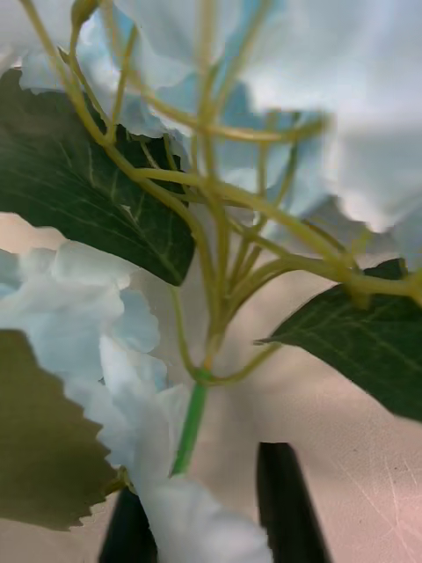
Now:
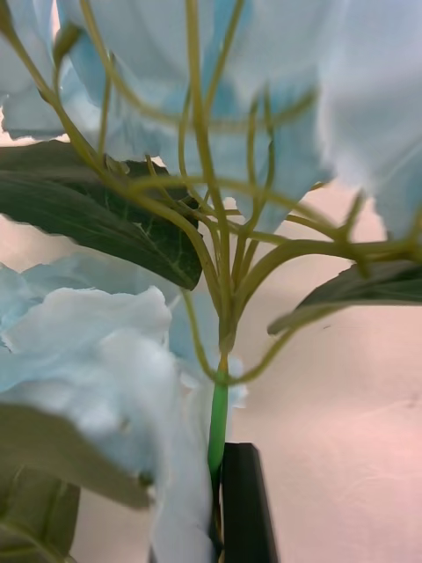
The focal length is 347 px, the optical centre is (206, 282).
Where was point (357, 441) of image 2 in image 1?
out of view
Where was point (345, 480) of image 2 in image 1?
out of view
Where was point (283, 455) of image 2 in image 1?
out of view
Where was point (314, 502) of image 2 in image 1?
out of view
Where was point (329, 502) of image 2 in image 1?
out of view
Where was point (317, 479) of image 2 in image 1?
out of view
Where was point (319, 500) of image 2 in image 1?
out of view
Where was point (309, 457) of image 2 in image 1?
out of view
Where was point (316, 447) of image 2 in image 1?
out of view
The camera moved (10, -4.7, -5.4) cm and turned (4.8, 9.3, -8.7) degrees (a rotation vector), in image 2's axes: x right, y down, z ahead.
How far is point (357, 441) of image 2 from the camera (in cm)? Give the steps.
Same point in image 1: out of view, so can't triangulate
Estimated depth ≈ 15.4 cm
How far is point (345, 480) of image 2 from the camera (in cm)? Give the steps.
Same point in image 1: out of view, so can't triangulate
Estimated depth ≈ 15.4 cm
